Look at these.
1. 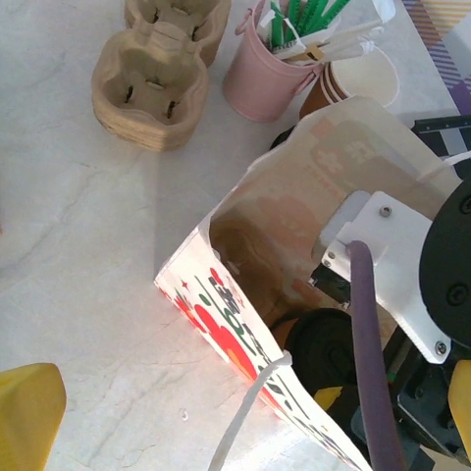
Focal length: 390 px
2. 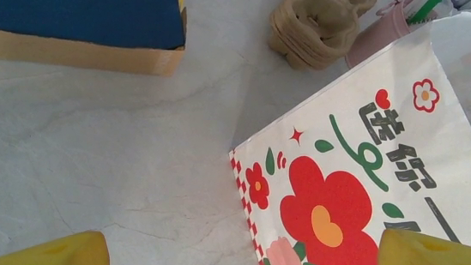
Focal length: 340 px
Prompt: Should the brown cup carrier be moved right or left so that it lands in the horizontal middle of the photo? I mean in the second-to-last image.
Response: right

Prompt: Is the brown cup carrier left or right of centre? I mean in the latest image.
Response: right

